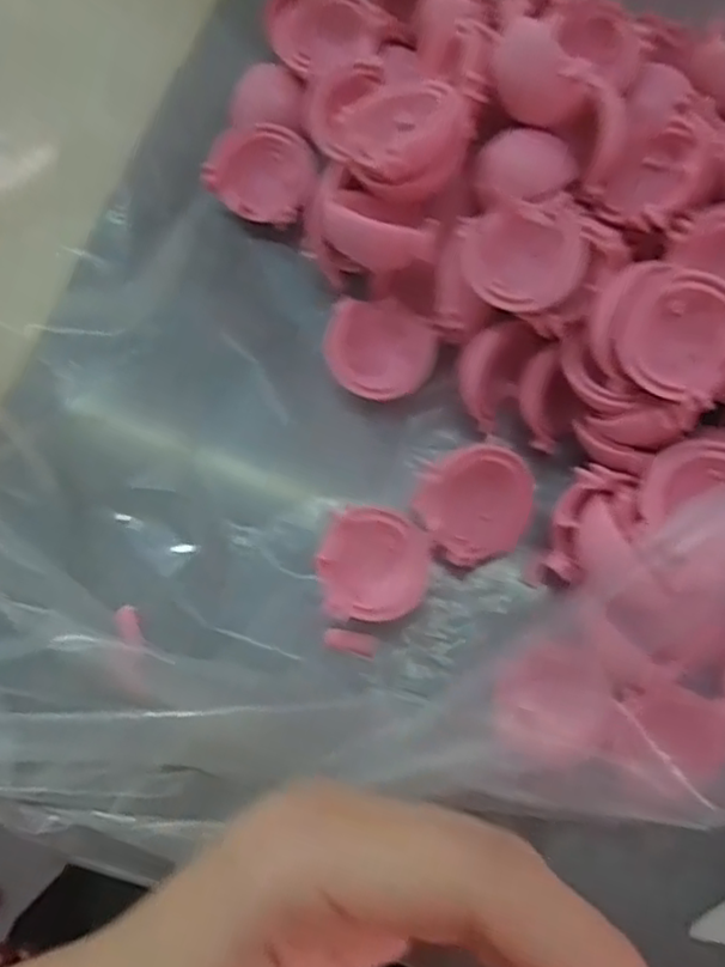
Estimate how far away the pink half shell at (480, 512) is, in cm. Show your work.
Opposite edges: (472, 444), (472, 567)
True size ≈ 3.2 cm
Apparent size = 567 - 444 = 123 px
Focal length ≈ 770 px
Depth = focal length * true size / apparent size = 770 * 3.2 / 123 = 20.0 cm
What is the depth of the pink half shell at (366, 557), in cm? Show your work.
Opposite edges: (373, 507), (373, 623)
True size ≈ 3.1 cm
Apparent size = 623 - 507 = 116 px
Depth = focal length * true size / apparent size = 770 * 3.1 / 116 = 20.6 cm
